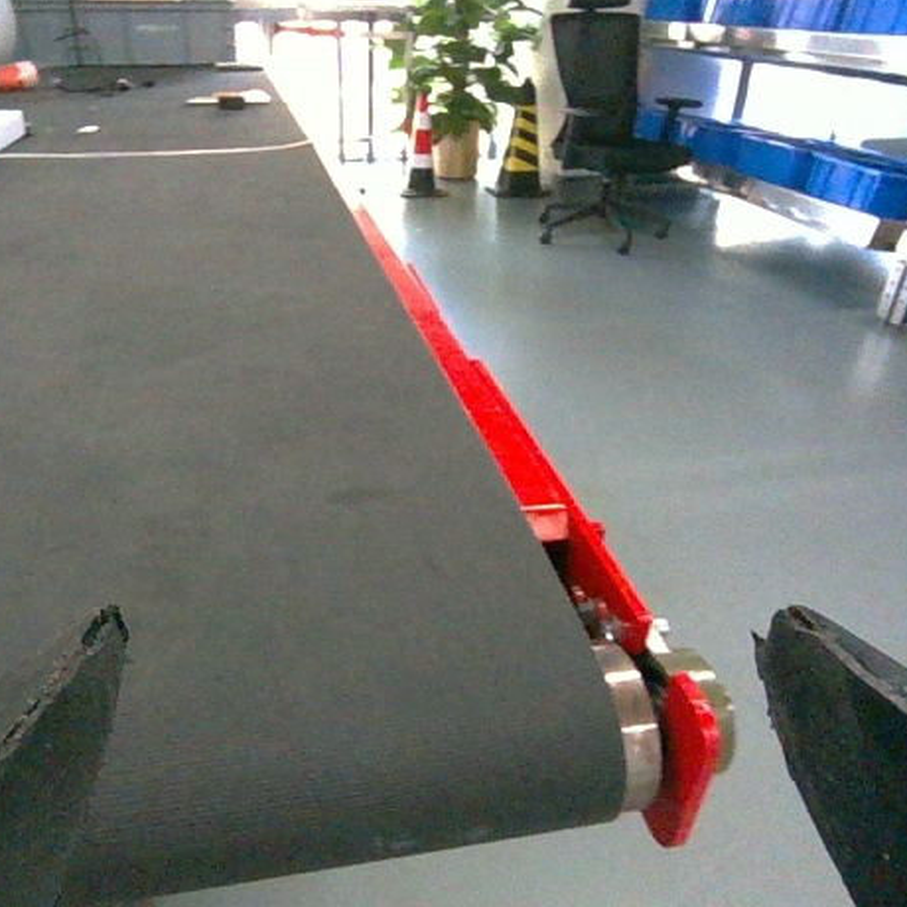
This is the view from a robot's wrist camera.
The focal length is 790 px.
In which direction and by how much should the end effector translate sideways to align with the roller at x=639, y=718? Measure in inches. Right: 5 inches
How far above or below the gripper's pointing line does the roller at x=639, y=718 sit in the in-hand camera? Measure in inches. Down: 9 inches
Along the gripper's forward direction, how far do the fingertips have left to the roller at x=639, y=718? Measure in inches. Approx. 8 inches
